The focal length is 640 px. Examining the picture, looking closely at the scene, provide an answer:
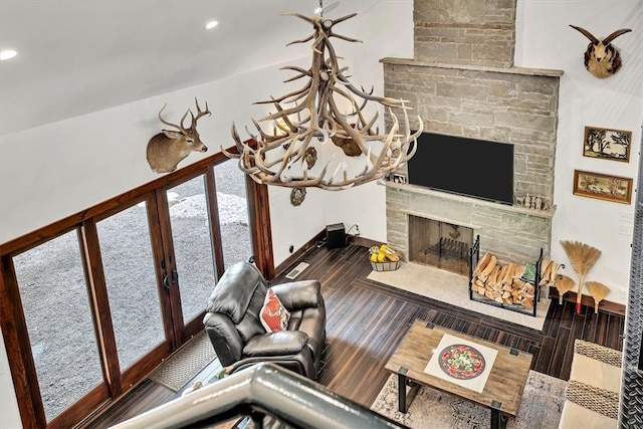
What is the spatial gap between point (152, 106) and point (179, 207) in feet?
4.33

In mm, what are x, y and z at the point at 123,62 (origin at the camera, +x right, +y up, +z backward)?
(-1522, 1163, -4891)

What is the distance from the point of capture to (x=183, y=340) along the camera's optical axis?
741 centimetres

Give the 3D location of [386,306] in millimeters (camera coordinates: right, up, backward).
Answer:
(822, -1173, -8094)

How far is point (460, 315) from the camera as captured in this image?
7.85 metres

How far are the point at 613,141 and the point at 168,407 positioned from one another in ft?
23.4

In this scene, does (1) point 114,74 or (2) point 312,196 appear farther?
(2) point 312,196

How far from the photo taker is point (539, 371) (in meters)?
6.77

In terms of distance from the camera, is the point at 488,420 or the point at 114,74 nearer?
the point at 114,74

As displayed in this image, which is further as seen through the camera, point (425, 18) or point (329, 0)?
point (425, 18)

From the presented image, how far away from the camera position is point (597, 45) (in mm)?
6582

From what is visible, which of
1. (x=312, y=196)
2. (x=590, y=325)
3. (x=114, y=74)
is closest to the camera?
(x=114, y=74)

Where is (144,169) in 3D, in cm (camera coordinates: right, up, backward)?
(-176, 45, -633)

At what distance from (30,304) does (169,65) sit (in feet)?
8.05

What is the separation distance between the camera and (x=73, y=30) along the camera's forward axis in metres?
3.79

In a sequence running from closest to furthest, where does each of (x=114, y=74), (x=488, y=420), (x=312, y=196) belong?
(x=114, y=74), (x=488, y=420), (x=312, y=196)

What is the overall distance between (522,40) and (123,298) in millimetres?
5204

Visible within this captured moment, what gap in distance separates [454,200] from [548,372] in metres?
2.50

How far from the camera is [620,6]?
6.46 metres

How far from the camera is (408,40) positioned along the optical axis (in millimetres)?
7949

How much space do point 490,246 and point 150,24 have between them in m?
5.46

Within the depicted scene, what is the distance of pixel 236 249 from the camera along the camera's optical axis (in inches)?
325

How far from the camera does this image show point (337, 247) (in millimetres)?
9508
